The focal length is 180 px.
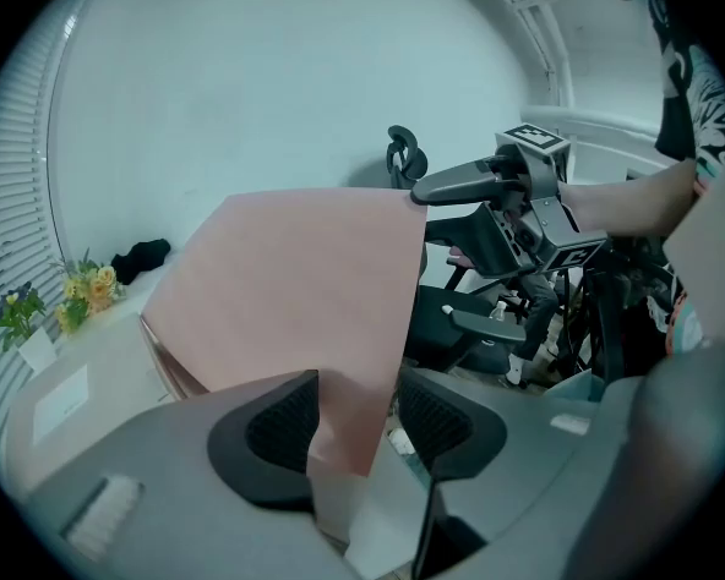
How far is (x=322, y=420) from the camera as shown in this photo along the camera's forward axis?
0.109m

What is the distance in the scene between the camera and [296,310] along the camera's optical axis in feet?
0.435

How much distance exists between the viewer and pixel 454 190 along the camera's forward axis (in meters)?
0.139

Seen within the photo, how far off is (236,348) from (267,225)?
118 millimetres

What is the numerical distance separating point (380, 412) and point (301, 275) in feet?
0.369

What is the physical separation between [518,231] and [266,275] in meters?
0.230

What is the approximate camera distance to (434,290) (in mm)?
952

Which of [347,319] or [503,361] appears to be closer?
[347,319]

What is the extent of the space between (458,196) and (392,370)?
6.06 inches

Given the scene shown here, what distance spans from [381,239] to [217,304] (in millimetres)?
158

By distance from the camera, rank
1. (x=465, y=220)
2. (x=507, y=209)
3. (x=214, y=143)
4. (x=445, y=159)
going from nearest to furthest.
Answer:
1. (x=507, y=209)
2. (x=465, y=220)
3. (x=214, y=143)
4. (x=445, y=159)

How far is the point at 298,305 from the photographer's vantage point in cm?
13.4

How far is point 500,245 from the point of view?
0.168m

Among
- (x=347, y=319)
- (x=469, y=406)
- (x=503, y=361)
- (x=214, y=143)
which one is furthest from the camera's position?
(x=503, y=361)

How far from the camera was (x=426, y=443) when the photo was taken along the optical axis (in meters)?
0.084

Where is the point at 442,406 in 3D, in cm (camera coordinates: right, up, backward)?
(3.7, -5.5, -7.5)

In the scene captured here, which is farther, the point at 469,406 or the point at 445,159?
the point at 445,159

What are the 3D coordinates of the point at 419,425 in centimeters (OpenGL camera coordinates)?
(3.3, -7.9, -9.3)

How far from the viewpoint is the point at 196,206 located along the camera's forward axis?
0.462 m

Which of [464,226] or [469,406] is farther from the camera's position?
[464,226]

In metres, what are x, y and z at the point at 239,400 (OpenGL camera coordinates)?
(-0.053, -0.049, -0.066)

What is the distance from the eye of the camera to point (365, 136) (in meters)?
0.624

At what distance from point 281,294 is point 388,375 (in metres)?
0.099
